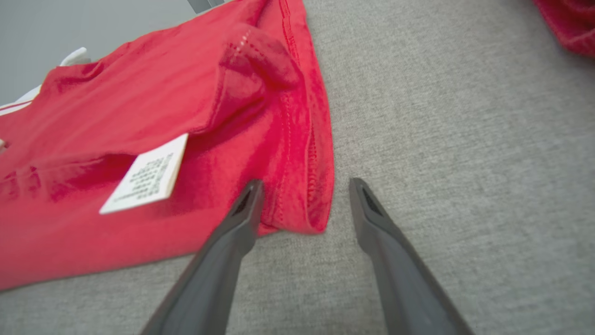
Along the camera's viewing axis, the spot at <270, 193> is 4 inches out.
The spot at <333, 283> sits 3 inches from the camera.
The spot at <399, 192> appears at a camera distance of 4 inches.
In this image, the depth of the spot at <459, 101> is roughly 4 inches.
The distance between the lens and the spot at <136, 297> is 4 inches.
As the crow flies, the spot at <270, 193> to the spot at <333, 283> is 2 inches.
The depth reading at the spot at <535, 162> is 3 inches.
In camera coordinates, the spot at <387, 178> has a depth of 4 inches.
